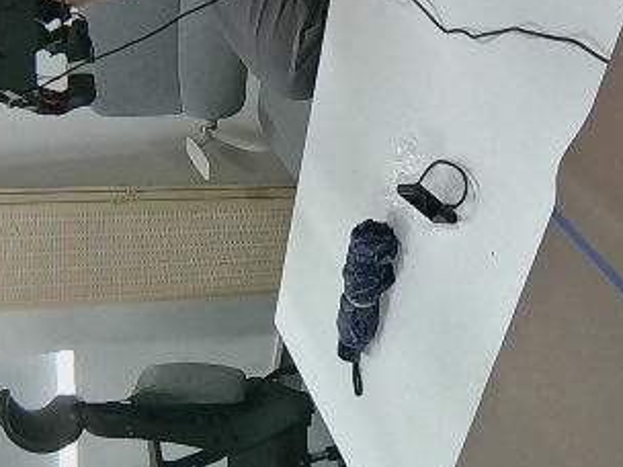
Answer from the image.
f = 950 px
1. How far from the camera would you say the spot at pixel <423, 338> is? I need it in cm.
126.6cm
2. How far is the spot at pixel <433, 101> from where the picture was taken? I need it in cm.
117.4cm
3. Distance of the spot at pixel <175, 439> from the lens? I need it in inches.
109.0in
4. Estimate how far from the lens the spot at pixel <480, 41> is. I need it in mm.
1064mm
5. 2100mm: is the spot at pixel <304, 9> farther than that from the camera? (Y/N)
N
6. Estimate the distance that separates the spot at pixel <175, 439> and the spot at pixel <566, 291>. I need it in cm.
212.6cm
